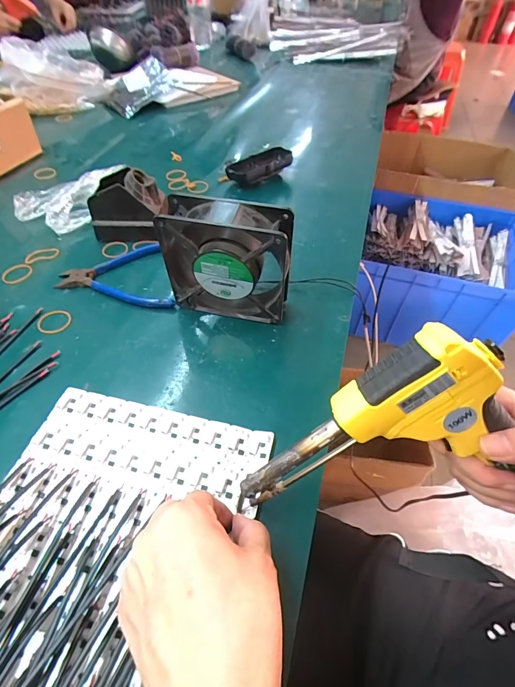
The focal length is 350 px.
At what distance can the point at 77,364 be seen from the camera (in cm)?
34.5

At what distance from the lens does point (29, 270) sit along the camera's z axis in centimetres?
44.2

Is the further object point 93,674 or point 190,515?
point 93,674

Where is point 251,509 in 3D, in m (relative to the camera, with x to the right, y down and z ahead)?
(-0.004, 0.122, 0.261)

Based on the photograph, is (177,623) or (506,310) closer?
(177,623)

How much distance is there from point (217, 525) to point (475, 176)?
7.083ft

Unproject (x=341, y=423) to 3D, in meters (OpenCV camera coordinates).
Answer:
(0.049, 0.046, 0.205)

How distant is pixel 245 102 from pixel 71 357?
87.5 centimetres

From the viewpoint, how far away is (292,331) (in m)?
0.379

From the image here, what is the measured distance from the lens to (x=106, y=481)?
0.274 metres

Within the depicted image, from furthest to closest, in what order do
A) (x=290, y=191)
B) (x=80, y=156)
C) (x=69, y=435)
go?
(x=80, y=156) → (x=290, y=191) → (x=69, y=435)

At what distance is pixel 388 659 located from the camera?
337mm

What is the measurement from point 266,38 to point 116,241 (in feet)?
4.351

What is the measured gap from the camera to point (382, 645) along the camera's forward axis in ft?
1.130

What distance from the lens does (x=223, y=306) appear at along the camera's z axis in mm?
392

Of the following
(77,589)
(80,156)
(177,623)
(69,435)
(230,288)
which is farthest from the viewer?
(80,156)

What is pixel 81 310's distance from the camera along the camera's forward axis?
1.293ft

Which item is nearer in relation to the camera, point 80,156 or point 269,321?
point 269,321

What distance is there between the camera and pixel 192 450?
291 millimetres

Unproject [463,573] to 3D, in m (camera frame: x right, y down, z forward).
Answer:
(0.202, 0.225, 0.347)

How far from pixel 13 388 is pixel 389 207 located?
1.605 metres

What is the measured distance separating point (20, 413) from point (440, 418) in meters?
0.332

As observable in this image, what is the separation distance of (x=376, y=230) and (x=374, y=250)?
0.087 metres
